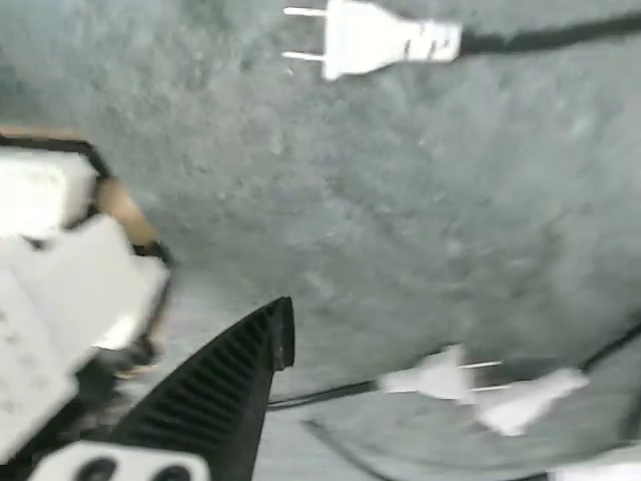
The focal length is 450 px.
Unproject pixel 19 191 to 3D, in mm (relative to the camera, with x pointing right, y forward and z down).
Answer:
(-131, 191, -21)

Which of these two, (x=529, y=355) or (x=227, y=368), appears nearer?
(x=227, y=368)

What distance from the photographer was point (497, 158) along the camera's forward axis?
154mm

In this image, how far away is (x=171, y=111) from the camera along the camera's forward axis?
0.582 feet

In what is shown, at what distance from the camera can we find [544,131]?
147 millimetres

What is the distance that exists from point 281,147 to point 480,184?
0.074 m

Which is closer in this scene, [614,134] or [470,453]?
[614,134]

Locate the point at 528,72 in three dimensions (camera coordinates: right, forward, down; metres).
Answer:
(0.061, 0.140, -0.052)

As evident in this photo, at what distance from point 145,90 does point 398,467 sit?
0.713 feet

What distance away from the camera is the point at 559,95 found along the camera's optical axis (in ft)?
0.461

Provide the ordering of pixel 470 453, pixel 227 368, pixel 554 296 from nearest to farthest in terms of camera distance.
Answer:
pixel 227 368 < pixel 554 296 < pixel 470 453

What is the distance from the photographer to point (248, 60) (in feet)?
0.526

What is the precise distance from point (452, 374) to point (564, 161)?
0.099 m

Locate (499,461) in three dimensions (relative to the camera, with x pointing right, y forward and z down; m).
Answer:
(0.082, 0.220, 0.107)

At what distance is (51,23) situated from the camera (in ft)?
0.569

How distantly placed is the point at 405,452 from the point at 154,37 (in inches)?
8.67

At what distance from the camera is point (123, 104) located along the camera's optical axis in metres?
0.182

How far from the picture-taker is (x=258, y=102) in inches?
6.55

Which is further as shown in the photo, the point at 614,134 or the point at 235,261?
the point at 235,261

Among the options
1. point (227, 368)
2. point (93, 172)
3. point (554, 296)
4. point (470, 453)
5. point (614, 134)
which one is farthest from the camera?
point (470, 453)

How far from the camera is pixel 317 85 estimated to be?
15.8 centimetres

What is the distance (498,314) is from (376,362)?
2.37 inches

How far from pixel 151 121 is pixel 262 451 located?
0.190 m
